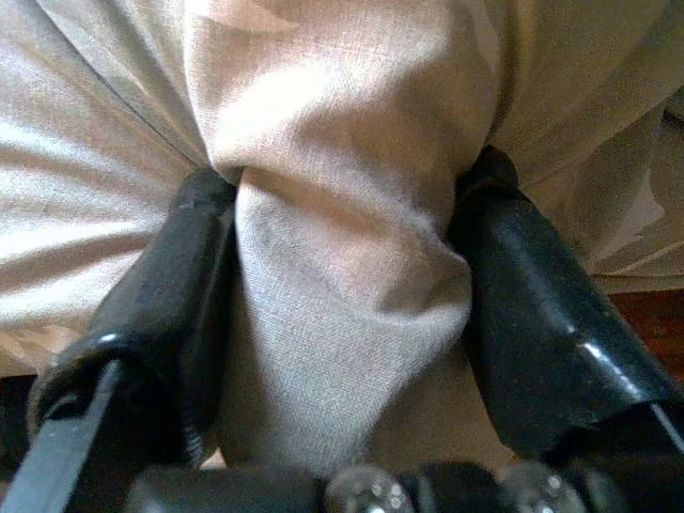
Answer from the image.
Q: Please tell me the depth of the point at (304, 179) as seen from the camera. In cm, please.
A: 6.1 cm
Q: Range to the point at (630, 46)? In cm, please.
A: 7.2 cm
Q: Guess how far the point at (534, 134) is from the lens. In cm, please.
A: 8.3 cm
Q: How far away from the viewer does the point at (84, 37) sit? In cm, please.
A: 7.5 cm
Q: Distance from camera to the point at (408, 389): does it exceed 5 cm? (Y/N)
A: Y
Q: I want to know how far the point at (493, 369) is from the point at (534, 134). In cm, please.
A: 4.8 cm
